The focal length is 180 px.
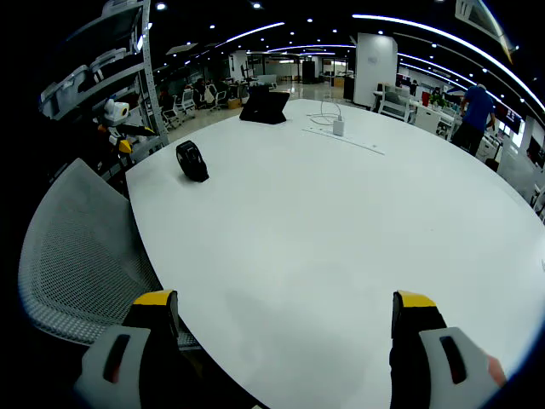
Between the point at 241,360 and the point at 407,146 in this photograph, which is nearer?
the point at 241,360

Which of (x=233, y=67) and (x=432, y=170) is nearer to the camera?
(x=432, y=170)

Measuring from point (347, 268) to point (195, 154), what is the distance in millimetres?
374

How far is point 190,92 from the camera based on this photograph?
3667mm

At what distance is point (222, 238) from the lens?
27.0cm

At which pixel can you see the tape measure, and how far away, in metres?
[192,160], 0.362 metres

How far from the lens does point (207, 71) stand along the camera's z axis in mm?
4481

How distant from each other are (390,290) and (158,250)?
0.36 meters

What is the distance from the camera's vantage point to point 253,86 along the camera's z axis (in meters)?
4.21

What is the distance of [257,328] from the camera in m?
0.17

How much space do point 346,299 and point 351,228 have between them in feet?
0.38

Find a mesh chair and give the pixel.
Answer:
(73, 248)

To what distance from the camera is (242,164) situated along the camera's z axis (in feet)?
1.43

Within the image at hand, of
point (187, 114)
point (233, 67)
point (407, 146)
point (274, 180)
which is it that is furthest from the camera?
point (233, 67)

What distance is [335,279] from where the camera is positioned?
0.21 m

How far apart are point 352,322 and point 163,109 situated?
5.17m

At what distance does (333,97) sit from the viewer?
4621 mm

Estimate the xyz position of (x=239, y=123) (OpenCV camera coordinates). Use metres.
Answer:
(-0.176, -0.379, 0.718)

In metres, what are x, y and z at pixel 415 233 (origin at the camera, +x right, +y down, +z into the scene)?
(0.235, 0.042, 0.246)
